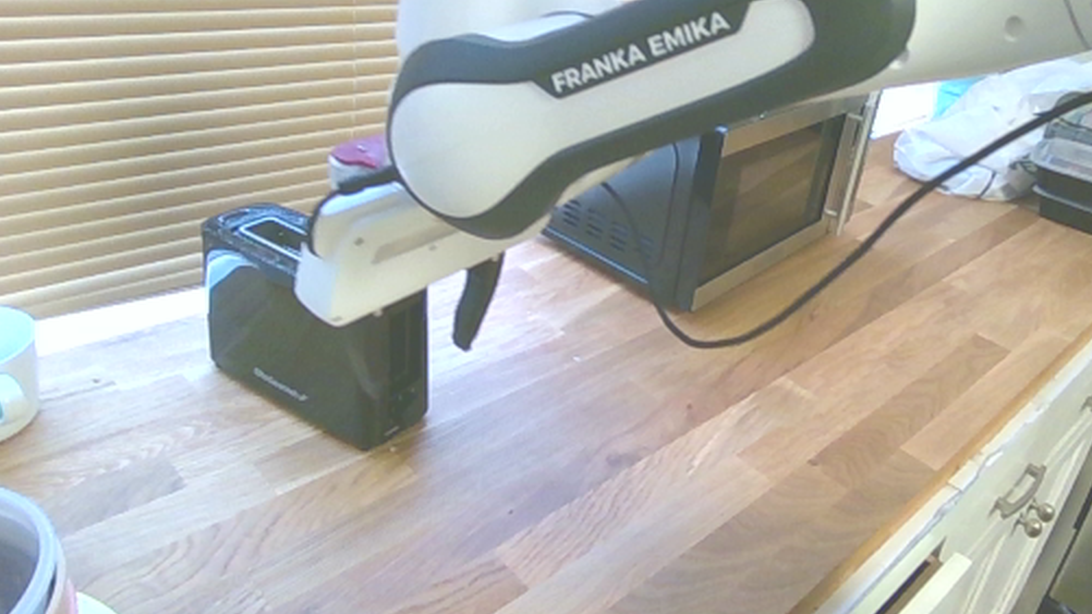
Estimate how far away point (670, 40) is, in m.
0.351
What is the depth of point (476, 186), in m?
0.400
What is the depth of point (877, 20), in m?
0.327
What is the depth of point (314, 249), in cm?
52.3
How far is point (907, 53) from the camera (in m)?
0.342
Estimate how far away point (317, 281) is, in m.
0.528
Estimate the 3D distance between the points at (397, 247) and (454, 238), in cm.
4.7
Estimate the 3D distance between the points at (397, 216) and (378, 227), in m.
0.015
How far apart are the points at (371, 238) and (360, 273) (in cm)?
2.5
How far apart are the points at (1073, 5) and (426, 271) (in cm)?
42.0
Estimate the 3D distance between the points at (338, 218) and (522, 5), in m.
0.167
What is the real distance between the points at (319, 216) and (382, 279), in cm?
6.7
